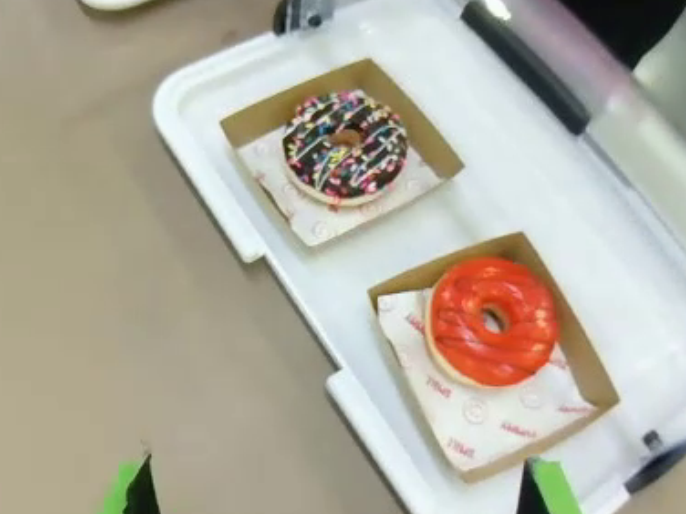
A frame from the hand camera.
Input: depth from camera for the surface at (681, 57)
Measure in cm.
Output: 200.9
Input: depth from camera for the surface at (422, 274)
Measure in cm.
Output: 45.5
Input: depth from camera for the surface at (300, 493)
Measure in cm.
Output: 40.4
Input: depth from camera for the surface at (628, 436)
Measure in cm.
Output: 42.8
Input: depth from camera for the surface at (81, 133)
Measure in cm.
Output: 51.1
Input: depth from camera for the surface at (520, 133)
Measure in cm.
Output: 54.8
